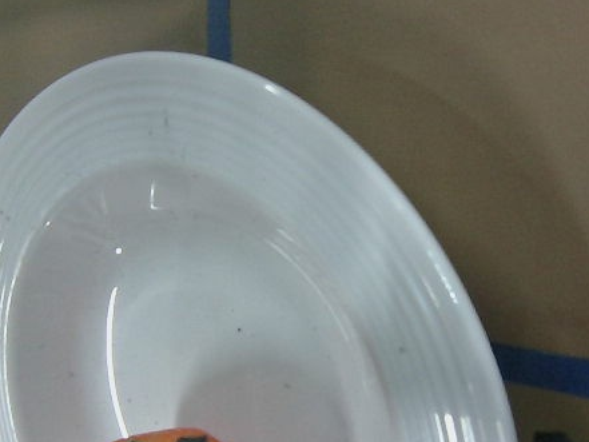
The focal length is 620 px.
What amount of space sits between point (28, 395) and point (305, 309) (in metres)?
0.125

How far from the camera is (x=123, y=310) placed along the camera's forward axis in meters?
0.227

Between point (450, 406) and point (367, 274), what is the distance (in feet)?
0.110

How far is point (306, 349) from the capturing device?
18.6cm

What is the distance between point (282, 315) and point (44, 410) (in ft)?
0.371

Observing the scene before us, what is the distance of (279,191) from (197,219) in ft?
0.153

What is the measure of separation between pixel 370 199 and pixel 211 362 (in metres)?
0.101

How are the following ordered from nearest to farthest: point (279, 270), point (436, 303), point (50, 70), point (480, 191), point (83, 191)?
point (436, 303), point (480, 191), point (279, 270), point (83, 191), point (50, 70)

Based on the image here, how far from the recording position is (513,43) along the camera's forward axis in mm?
148

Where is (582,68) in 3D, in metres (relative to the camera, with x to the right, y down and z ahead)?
(0.066, -0.035, 0.140)

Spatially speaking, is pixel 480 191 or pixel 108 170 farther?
pixel 108 170

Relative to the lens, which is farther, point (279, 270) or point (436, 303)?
point (279, 270)

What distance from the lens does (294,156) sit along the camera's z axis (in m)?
0.147

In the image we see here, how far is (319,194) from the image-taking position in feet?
0.475

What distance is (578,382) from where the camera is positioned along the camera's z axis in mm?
148

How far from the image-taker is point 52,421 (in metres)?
0.240

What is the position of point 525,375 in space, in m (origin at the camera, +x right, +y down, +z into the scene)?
(0.059, 0.039, 0.155)

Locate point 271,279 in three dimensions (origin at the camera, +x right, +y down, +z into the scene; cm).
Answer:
(-0.7, 1.8, 18.6)

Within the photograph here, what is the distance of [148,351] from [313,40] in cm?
12.3

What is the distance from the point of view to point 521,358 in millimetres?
155

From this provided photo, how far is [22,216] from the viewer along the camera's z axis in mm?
219

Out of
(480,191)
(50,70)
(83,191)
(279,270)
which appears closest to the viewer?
(480,191)

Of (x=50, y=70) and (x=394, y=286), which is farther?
(x=50, y=70)
